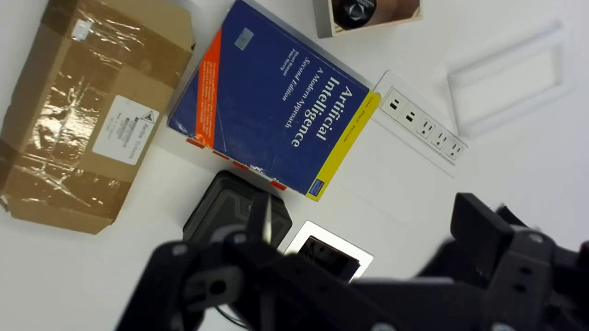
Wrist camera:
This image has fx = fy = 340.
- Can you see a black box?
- Yes
